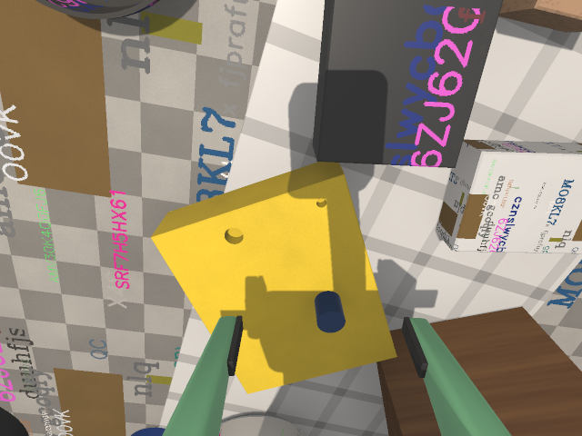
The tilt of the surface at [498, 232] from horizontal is 0°.
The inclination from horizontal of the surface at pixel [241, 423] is 90°.
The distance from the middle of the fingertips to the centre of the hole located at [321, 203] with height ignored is 1.1 inches.
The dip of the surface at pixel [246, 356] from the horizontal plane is 0°.
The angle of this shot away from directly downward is 27°.
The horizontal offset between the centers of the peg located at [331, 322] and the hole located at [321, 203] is 2.2 inches.
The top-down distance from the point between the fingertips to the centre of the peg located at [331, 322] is 1.1 inches.
